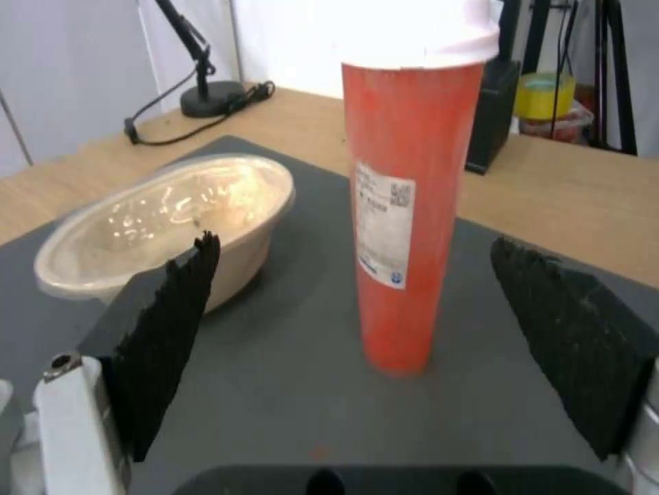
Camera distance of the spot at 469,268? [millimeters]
333 mm

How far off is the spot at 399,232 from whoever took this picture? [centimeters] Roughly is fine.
20 cm

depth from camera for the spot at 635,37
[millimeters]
1969 mm

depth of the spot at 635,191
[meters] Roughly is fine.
0.41 m

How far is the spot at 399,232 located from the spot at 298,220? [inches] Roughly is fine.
9 in

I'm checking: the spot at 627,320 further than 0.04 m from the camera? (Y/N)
Y

